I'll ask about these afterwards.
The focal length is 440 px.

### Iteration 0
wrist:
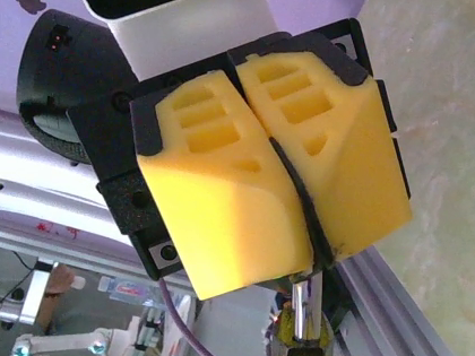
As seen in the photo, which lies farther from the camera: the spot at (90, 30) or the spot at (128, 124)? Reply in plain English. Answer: Comparing how far the spot at (90, 30) and the spot at (128, 124) are from the camera, the farther is the spot at (90, 30).

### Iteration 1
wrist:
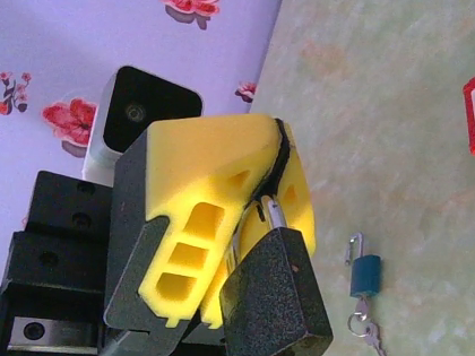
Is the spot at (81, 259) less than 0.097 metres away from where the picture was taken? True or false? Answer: False
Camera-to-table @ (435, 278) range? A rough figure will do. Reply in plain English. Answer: The table @ (435, 278) appears at a camera distance of 0.23 metres.

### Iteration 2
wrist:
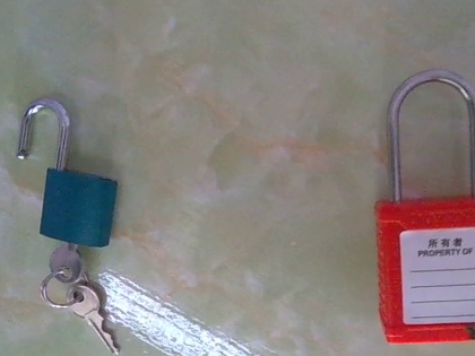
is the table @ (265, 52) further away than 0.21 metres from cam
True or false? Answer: False
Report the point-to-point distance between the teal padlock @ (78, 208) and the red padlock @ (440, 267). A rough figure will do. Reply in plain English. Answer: Taking depth into account, the teal padlock @ (78, 208) and the red padlock @ (440, 267) are 0.12 metres apart.
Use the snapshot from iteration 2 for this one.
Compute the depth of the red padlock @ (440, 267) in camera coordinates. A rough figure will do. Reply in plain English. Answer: Measured from the camera, the red padlock @ (440, 267) is 0.13 metres away.
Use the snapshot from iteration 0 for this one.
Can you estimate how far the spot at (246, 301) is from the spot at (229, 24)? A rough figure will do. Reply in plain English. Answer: The vector from the spot at (229, 24) to the spot at (246, 301) has a length of 0.54 metres.
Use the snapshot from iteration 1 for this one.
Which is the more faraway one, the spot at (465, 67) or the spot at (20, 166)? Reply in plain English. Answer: Looking at the spot at (465, 67) and the spot at (20, 166), the one further back is the spot at (20, 166).
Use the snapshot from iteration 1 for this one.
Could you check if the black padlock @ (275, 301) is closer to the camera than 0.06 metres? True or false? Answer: False
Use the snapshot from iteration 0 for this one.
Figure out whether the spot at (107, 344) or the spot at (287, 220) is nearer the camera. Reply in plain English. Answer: When the spot at (287, 220) and the spot at (107, 344) are compared by distance to the camera, the closer is the spot at (287, 220).
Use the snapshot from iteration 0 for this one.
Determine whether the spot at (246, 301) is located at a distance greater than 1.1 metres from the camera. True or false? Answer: False
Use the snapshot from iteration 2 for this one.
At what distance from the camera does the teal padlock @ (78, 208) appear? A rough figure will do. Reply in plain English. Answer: The teal padlock @ (78, 208) appears at a camera distance of 0.16 metres.
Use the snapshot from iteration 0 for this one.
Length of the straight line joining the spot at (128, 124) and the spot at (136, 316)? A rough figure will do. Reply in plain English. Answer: The estimated distance from the spot at (136, 316) to the spot at (128, 124) is 1.34 metres.
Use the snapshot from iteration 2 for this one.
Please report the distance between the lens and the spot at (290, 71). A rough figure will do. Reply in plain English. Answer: The estimated depth of the spot at (290, 71) from the camera is 0.15 metres.
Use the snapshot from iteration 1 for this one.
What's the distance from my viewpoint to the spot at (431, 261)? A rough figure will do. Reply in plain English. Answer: The distance from the camera to the spot at (431, 261) is 0.24 metres.
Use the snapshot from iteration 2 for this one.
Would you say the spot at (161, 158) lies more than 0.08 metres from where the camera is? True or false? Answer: True
